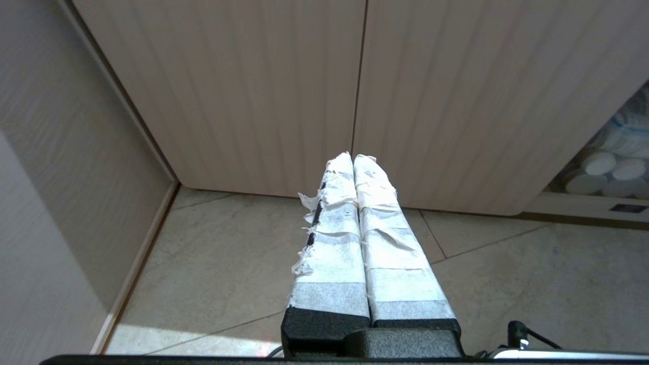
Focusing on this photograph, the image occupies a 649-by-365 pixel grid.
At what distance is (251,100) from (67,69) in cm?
28.7

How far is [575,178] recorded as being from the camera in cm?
75.7

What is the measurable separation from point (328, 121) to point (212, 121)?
0.224 metres

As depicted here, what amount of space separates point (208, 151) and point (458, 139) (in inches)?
19.96

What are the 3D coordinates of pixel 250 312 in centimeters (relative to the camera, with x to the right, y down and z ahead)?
(-15.9, 26.9, 70.8)

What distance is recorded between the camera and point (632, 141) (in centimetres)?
63.5

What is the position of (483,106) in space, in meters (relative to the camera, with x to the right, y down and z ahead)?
(0.259, -0.130, 0.539)

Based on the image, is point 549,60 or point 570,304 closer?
point 549,60

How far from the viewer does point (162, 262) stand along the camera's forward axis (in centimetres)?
77.4

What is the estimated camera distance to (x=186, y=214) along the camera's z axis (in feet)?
2.810

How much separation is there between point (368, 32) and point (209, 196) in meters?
0.617

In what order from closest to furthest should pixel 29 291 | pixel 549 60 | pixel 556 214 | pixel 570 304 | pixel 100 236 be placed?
pixel 549 60 → pixel 29 291 → pixel 100 236 → pixel 570 304 → pixel 556 214

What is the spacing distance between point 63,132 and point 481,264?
86.9 cm

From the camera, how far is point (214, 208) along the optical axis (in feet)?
2.851

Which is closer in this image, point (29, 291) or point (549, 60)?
point (549, 60)

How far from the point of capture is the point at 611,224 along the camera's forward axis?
0.830 m

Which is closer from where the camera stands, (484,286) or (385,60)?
(385,60)

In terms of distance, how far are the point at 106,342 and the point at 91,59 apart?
1.796 feet

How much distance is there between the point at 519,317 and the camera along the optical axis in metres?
0.711

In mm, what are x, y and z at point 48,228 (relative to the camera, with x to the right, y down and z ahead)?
(-437, 68, 523)

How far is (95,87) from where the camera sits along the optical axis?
1.912 feet

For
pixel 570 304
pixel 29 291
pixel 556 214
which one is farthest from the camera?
pixel 556 214

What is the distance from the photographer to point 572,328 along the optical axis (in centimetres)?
69.0
